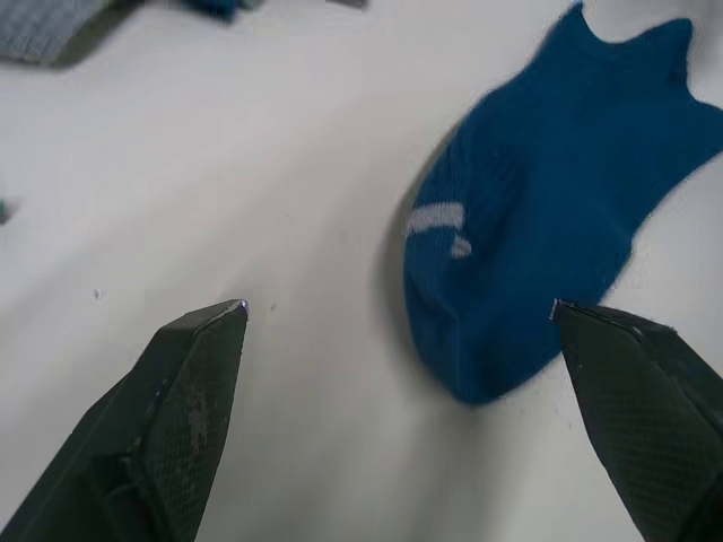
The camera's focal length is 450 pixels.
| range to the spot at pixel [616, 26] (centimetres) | 23 |
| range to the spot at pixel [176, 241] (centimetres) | 12 |
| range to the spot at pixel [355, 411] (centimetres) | 11 |
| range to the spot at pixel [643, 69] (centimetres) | 20 |
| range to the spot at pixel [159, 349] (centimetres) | 7 |
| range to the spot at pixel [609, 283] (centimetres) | 14 |
